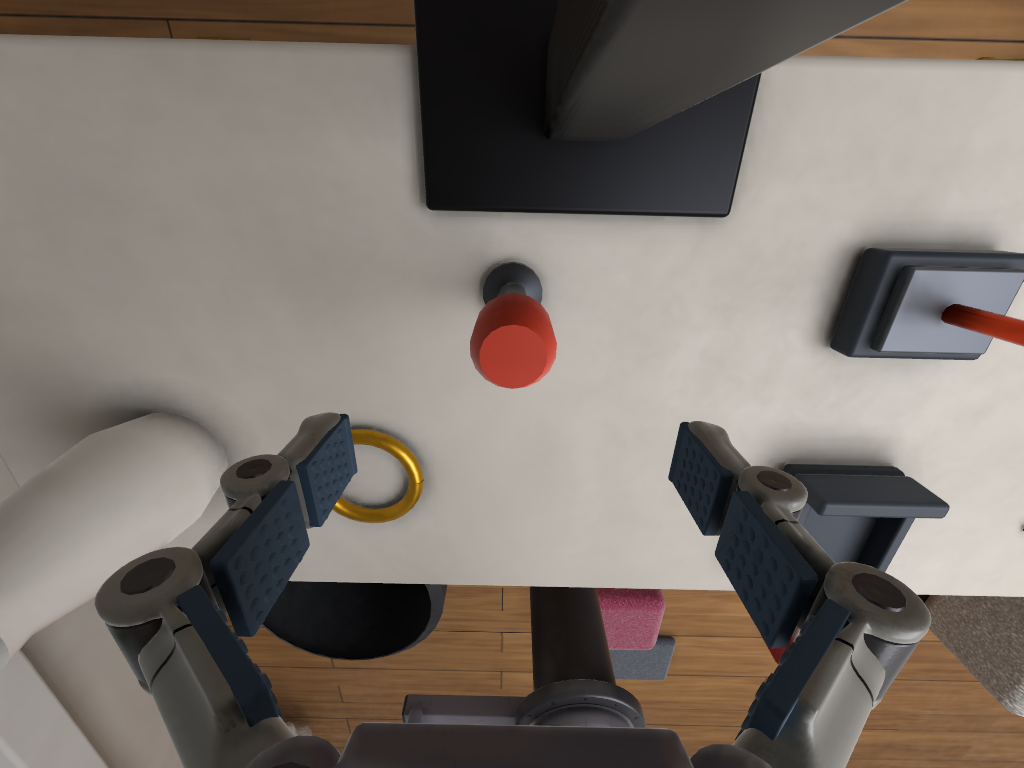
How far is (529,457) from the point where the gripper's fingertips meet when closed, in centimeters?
30.4

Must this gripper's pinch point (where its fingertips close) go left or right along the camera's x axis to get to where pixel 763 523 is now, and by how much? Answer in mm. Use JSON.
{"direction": "right", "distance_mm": 55}

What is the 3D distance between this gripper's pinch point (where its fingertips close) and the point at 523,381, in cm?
7.6

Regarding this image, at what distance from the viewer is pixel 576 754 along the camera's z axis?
1.77 inches

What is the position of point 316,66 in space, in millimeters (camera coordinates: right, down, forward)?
(-141, -228, 297)

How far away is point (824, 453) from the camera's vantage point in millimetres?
432

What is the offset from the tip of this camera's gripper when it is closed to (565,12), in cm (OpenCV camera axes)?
(2.2, -18.1, 4.0)

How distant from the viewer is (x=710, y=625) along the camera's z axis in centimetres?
179.4

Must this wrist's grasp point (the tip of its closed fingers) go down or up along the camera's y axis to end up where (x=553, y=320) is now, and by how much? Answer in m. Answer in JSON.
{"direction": "up", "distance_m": 0.078}

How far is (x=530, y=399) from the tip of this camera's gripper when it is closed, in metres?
0.27

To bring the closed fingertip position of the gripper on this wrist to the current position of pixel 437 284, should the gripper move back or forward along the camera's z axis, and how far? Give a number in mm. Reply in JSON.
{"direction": "forward", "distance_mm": 223}

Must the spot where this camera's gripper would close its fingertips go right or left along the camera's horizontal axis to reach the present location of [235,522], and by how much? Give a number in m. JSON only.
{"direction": "left", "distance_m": 0.060}

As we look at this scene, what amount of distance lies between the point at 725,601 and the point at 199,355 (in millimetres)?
2023

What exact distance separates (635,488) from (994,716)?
10.480 feet

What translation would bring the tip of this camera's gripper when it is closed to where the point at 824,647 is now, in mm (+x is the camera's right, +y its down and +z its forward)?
(50, 22, -72)

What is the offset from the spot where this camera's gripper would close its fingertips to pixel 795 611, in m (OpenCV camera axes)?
(0.057, 0.025, -0.055)

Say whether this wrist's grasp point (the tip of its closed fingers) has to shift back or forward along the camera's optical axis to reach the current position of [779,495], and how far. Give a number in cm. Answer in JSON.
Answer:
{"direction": "back", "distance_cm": 3.9}

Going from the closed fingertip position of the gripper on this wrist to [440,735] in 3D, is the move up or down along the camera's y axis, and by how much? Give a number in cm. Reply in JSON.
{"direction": "down", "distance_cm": 1.9}

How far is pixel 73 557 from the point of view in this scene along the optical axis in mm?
295

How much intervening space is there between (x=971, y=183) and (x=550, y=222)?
33.2cm
